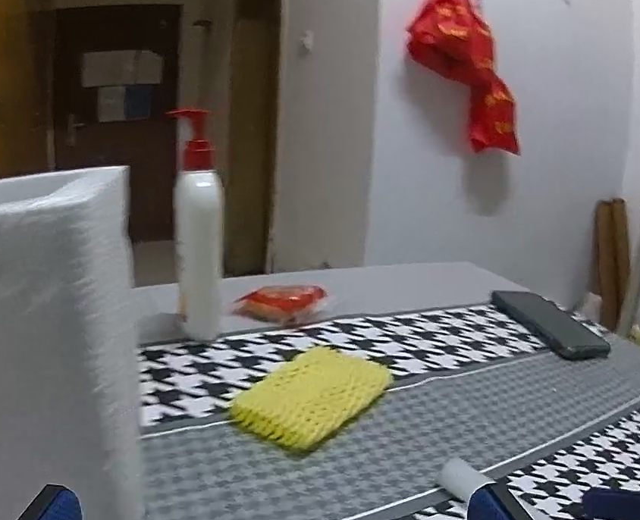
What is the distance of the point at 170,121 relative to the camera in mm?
3605

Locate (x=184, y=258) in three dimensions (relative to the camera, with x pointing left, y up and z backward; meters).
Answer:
(0.111, 0.003, -0.375)

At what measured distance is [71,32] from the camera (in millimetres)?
3046

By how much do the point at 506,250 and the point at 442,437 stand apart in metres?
1.687

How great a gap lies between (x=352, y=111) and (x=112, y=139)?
2628 mm

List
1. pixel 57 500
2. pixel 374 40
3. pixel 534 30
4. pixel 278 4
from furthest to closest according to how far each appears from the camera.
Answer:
pixel 278 4
pixel 534 30
pixel 374 40
pixel 57 500

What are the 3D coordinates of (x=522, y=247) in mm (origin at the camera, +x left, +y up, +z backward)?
(-856, 82, -1858)

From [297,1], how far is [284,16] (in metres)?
0.140

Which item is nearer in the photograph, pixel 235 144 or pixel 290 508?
pixel 290 508

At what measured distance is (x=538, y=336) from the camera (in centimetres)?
45.9

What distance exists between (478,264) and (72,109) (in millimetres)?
3186

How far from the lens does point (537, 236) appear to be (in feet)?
6.187

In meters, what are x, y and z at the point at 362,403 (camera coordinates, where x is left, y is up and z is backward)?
(-0.029, -0.095, -0.300)

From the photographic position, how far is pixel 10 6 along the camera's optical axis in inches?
61.15

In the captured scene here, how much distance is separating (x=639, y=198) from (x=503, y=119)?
116.3cm

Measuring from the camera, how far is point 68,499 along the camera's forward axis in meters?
0.088

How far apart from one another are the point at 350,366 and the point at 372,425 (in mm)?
56

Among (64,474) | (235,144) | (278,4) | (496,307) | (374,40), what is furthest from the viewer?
(235,144)

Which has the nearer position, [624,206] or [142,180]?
[624,206]

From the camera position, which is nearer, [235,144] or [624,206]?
[624,206]

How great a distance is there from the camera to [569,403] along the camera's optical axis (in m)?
0.334

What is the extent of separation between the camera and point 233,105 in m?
2.738

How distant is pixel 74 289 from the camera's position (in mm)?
118
